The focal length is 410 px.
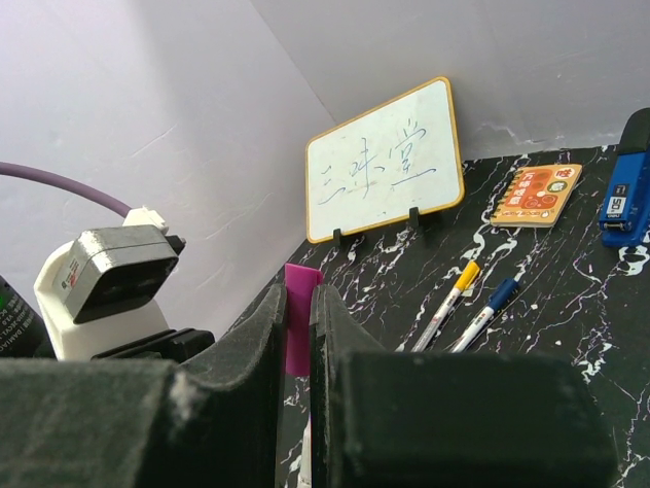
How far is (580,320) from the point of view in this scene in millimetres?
360

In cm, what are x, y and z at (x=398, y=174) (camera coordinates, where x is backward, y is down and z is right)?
(-63.4, -10.9, 11.5)

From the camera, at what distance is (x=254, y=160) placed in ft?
2.588

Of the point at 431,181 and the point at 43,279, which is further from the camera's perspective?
the point at 431,181

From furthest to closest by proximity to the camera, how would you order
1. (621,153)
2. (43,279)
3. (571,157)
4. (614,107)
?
1. (571,157)
2. (614,107)
3. (621,153)
4. (43,279)

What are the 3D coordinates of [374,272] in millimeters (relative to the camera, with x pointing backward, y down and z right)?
(-602, 42, 74)

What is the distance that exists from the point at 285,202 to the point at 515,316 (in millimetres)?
531

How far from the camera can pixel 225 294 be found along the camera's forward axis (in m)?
0.782

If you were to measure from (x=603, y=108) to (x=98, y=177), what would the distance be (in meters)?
0.731

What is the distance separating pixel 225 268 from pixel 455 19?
21.95 inches

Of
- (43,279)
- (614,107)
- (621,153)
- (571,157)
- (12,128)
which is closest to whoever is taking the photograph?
(43,279)

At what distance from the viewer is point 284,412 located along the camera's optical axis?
1.651 ft

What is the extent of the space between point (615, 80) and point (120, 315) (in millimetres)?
560

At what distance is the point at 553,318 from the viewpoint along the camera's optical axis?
37.7 centimetres

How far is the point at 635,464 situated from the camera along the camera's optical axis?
10.44 inches

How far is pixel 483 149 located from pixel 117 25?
0.622 m

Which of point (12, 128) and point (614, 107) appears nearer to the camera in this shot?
point (614, 107)

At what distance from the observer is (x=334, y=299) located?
0.123m

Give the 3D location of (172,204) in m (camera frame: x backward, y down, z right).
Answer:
(-0.715, -0.070, -0.270)

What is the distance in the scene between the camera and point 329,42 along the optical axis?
71.7 centimetres

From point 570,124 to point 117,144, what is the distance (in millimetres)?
681

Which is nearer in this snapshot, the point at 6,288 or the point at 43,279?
the point at 43,279

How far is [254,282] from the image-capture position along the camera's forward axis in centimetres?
81.0
